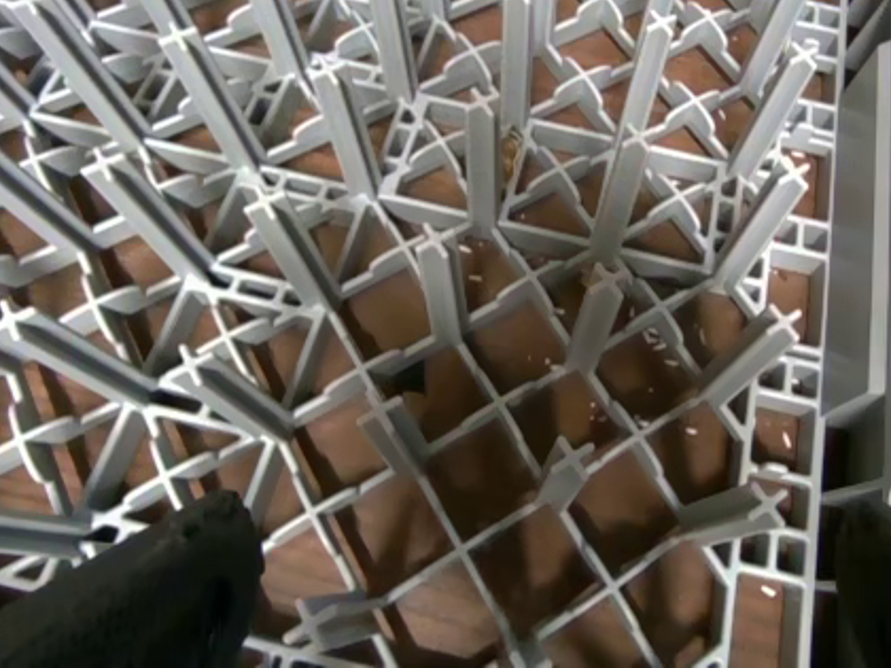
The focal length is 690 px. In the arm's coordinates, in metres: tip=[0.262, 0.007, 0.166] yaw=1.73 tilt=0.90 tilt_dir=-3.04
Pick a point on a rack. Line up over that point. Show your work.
Rack: at (671, 338)
Where the gripper would land: (505, 580)
Gap right in the image ~ 0.064 m
Gap up in the image ~ 0.091 m
Image right, in the arm's axes = (cos(yaw), sin(yaw)) = (cos(1.73), sin(1.73)) = (-0.159, 0.987)
Image up, in the arm's axes = (-sin(yaw), cos(yaw)) = (-0.987, -0.159)
Move = gap right * image right + gap up * image up = 0.064 * (-0.159, 0.987) + 0.091 * (-0.987, -0.159) = (-0.100, 0.049) m
Target = tip + move = (0.262, 0.007) + (-0.100, 0.049) = (0.162, 0.056) m
Distance to move = sqrt((-0.100)**2 + 0.049**2) = 0.111 m
Lined up already (within 0.02 m)? 0.111 >= 0.02, so no
